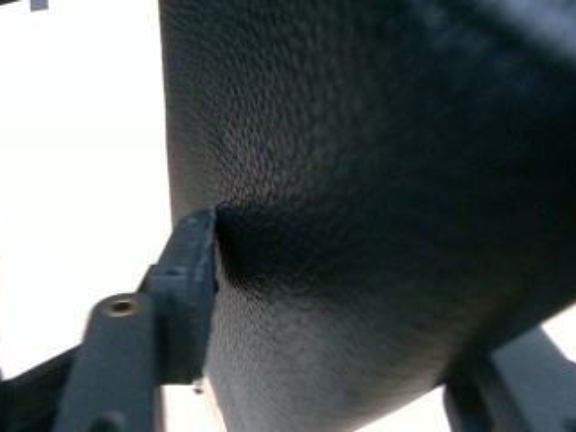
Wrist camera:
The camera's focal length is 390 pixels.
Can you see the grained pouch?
Yes

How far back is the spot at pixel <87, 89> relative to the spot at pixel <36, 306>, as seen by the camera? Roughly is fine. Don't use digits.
Twelve centimetres

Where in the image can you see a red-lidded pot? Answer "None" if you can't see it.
None

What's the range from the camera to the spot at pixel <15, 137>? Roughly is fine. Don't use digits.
Twenty-nine centimetres

